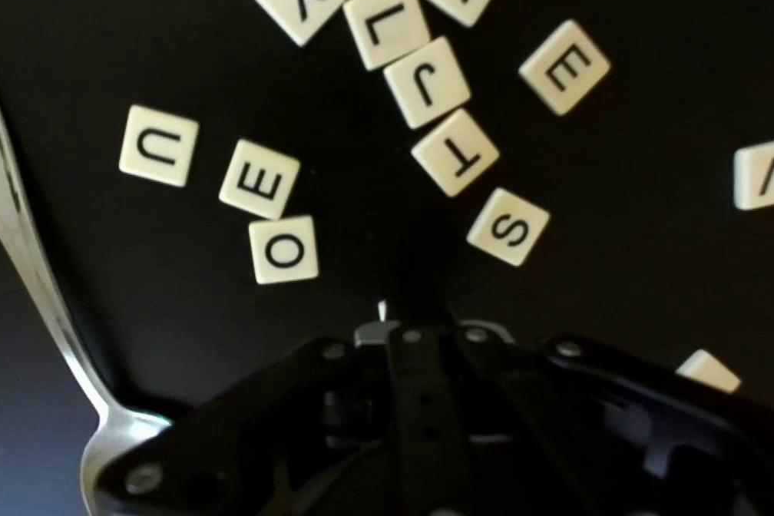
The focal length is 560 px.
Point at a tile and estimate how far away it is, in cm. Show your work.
Location: (567, 65)
Edges: (542, 45), (588, 91)
Size in pixels = sqrt((588 - 542)**2 + (91 - 45)**2) = 65 px
Real size ~ 1.9 cm
Depth = focal length * real size / size in pixels = 560 * 1.9 / 65 = 16.4 cm
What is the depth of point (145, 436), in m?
0.18
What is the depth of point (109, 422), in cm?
17.6
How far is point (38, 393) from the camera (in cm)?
17.7
